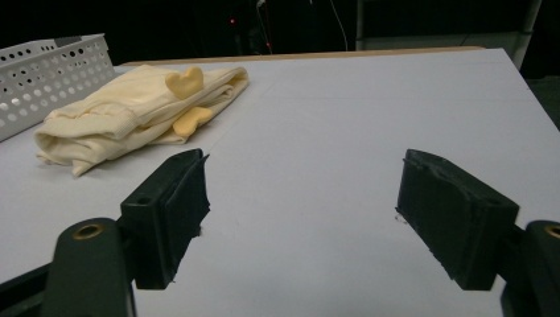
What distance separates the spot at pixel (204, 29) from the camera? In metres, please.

1.564 metres

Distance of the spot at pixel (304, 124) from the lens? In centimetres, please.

28.8 centimetres

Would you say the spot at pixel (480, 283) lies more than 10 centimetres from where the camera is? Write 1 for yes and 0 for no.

0

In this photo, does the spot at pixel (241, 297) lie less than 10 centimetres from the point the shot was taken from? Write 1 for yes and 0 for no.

0

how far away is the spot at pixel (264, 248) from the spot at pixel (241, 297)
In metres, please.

0.031 metres

